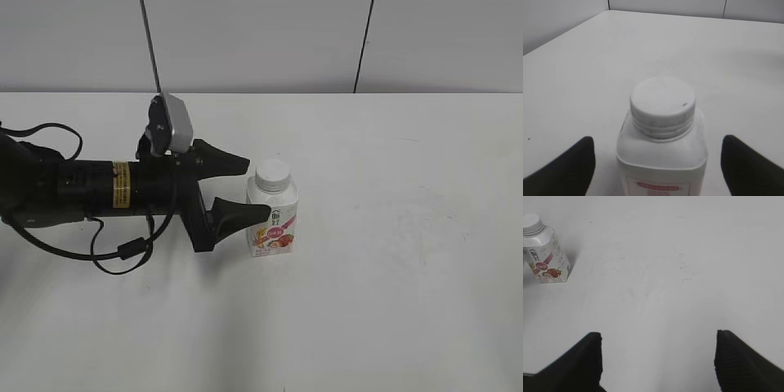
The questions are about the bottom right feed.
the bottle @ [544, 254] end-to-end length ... 4.9 inches
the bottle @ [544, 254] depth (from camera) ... 15.1 inches
